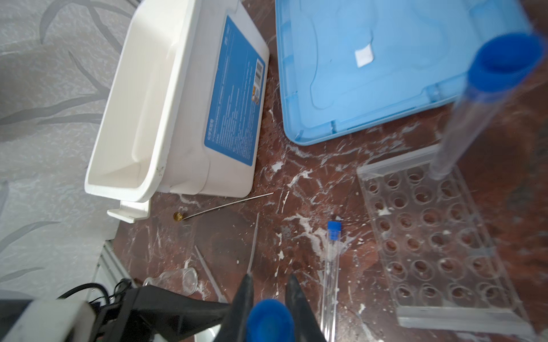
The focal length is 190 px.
<question>What's the range from the camera to point <420, 232>, in millimeters? Roughly is fine.</question>
<answer>190 millimetres</answer>
<question>What distance is point <325, 31> from the camera at, in millimeters? Roughly is fine.</question>
<answer>304 millimetres</answer>
<question>As seen in the photo, which lies farther from the camera: point <432, 259> or point <208, 274>?</question>
<answer>Point <208, 274></answer>
<question>Depth estimate for point <290, 99>, please. [millimeters] Roughly is fine.</question>
<answer>313 millimetres</answer>
